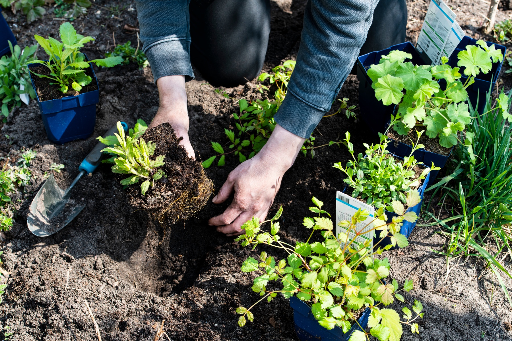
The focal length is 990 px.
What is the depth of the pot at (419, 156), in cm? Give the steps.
Endpoints: (386, 147), (443, 166)
True span ≈ 10.7 cm
Apparent span = √((443 − 386)² + (166 − 147)²) = 60 px
Distance = focal length × true span ÷ apparent span = 990 × 10.7 ÷ 60 = 176.6 cm
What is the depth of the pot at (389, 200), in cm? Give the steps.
Endpoints: (360, 153), (407, 236)
True span ≈ 16.3 cm
Apparent span = √((407 − 360)² + (236 − 153)²) = 95 px
Distance = focal length × true span ÷ apparent span = 990 × 16.3 ÷ 95 = 169.9 cm
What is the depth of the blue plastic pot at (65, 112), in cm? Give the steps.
Endpoints: (40, 114), (98, 101)
True span ≈ 11.3 cm
Apparent span = √((98 − 40)² + (114 − 101)²) = 59 px
Distance = focal length × true span ÷ apparent span = 990 × 11.3 ÷ 59 = 189.6 cm
